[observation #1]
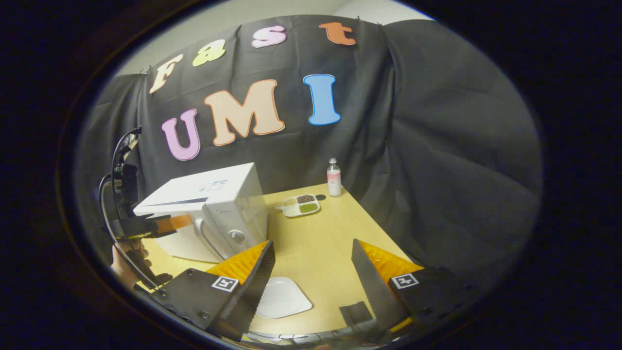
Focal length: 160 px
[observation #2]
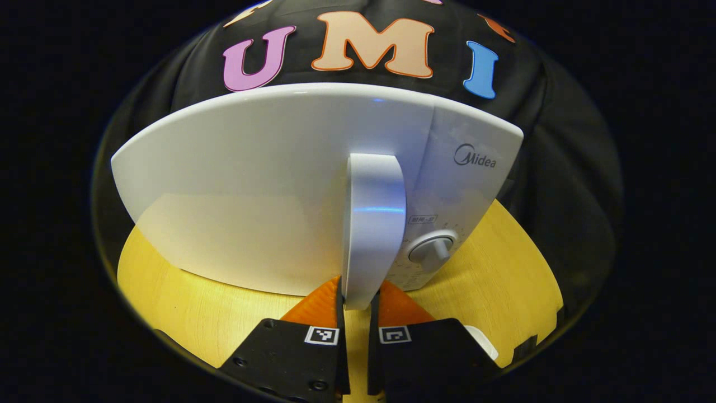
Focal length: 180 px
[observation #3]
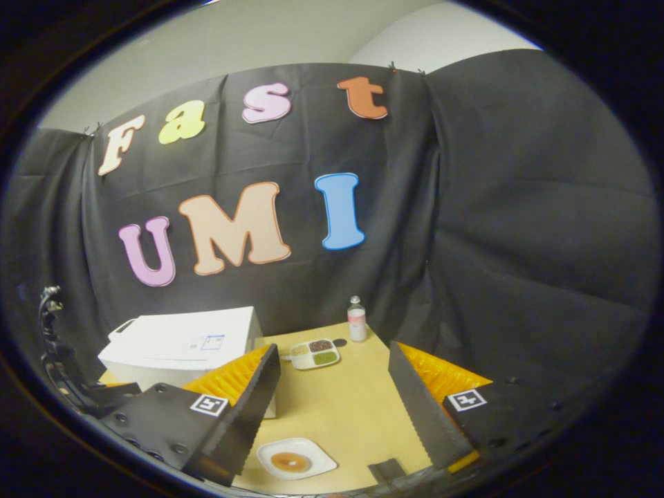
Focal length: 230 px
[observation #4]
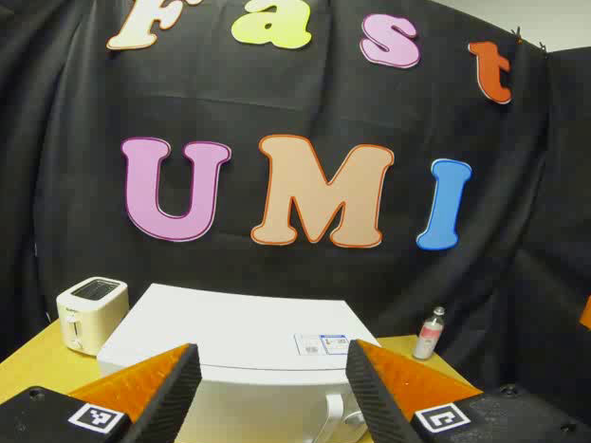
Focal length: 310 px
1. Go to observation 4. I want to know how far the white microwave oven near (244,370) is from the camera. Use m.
0.325
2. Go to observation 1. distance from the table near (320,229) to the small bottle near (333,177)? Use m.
0.269
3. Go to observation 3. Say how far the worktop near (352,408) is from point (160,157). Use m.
1.156
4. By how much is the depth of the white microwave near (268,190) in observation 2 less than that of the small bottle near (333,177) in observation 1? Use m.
0.590
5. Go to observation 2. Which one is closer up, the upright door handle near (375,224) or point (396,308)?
upright door handle near (375,224)
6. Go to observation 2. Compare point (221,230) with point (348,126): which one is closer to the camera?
point (348,126)
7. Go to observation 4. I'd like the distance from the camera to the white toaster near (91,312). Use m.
0.528
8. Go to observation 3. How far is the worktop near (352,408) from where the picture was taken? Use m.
0.417
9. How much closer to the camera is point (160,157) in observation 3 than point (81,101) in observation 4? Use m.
0.092
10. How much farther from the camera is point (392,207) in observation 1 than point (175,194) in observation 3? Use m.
0.280
